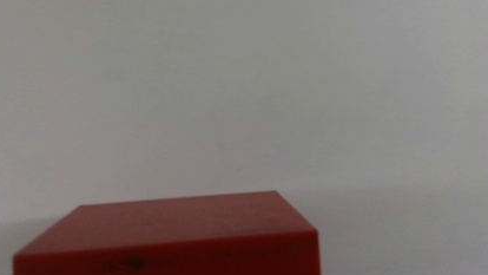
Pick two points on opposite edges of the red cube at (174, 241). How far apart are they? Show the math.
Physical span ~ 6.2 cm
Edges: (32, 241), (318, 241)
Apparent span = 318 - 32 = 286 px
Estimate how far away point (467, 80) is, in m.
0.16
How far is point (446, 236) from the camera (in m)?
0.17
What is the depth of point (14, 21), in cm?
16.3
